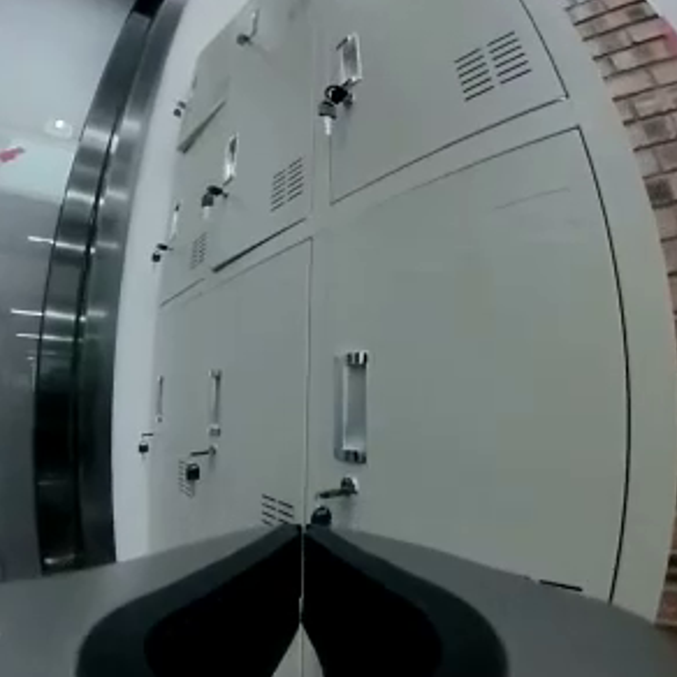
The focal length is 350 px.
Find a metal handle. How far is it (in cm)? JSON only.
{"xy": [348, 448], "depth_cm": 33.5}
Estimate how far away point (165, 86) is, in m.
0.898
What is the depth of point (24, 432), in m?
0.766
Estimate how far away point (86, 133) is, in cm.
86.6
